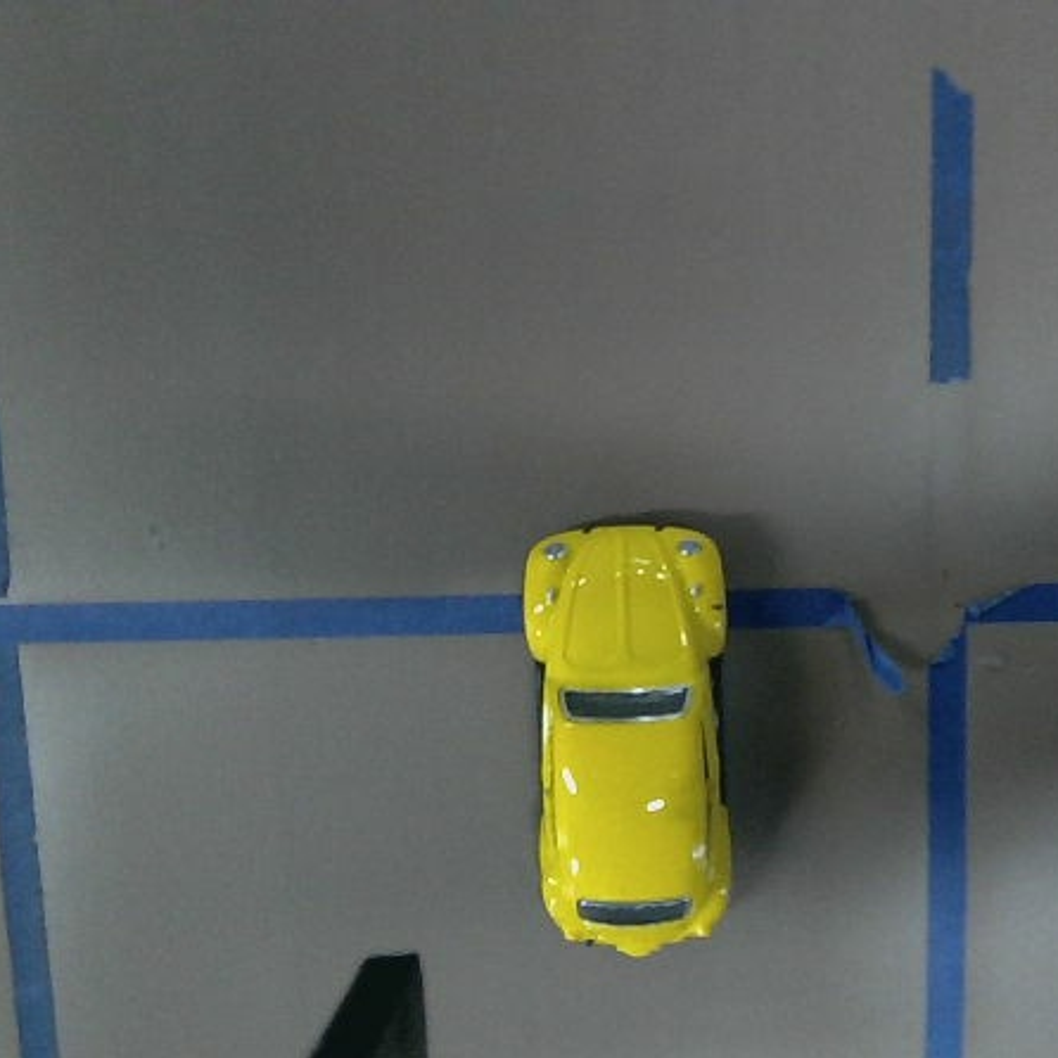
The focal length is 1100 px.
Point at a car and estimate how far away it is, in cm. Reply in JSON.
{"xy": [622, 603], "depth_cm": 25.4}
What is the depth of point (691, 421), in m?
0.273
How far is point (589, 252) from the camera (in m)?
0.267
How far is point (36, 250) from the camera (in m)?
0.264
